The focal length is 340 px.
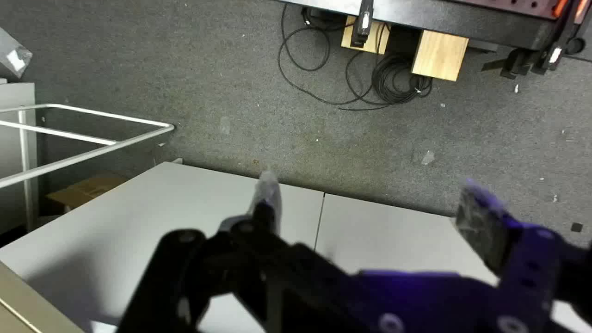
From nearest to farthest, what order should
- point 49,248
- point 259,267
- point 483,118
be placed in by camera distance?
point 259,267 < point 49,248 < point 483,118

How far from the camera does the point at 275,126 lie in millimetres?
1272

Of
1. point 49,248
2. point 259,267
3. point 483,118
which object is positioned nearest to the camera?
point 259,267

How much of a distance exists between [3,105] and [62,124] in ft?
0.741

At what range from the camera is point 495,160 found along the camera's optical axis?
118.8cm

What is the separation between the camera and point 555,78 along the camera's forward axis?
110.4cm

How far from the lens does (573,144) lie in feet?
3.776

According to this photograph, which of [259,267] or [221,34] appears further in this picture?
[221,34]

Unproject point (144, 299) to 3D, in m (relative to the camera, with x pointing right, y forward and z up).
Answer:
(-0.037, 0.082, -0.032)

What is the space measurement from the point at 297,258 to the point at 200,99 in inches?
50.68

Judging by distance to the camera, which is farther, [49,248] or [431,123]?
[431,123]

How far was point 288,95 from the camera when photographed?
1232mm

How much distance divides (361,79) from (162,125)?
78.3 cm

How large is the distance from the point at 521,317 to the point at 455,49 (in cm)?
102.4

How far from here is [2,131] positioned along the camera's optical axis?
3.794ft

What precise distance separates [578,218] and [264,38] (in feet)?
4.205

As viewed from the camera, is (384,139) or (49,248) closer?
(49,248)

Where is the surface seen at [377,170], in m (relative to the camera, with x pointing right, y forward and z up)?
(0.290, 1.253, -0.018)

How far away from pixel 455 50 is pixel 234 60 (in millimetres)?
730

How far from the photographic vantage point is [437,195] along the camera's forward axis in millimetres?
1246

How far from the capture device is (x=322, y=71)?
119.1 centimetres

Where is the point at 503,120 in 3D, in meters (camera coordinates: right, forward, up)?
(0.696, 1.151, 0.153)

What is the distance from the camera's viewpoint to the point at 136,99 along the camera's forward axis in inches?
52.43
